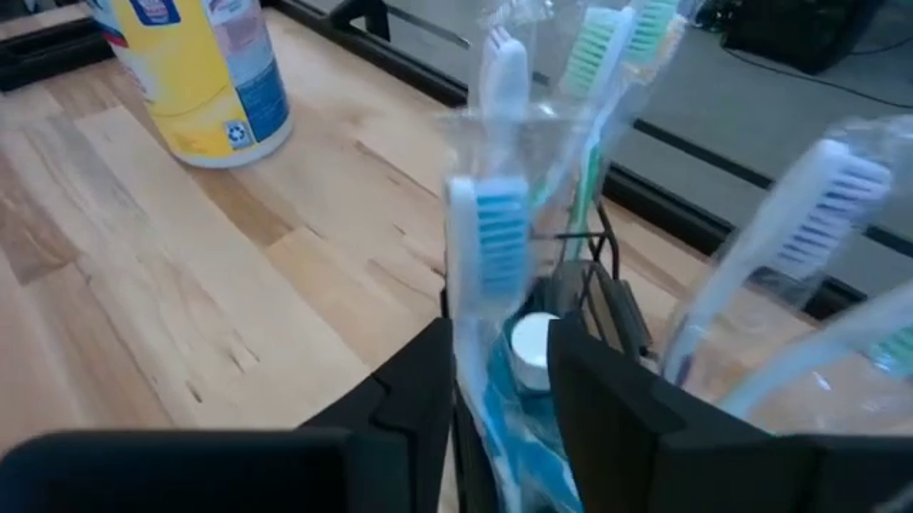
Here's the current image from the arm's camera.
| required vertical end effector shift to the wrapped blue-bristled toothbrush seen at x=478, y=234, wrist frame (centimeters; use signs: + is down) | -2.6 |
| the caddy seen at x=607, y=291 forward offset from the jaw tips along the gripper's axis (centimeters) | 8.2 |
| the caddy seen at x=607, y=291 left or right of hand | right |
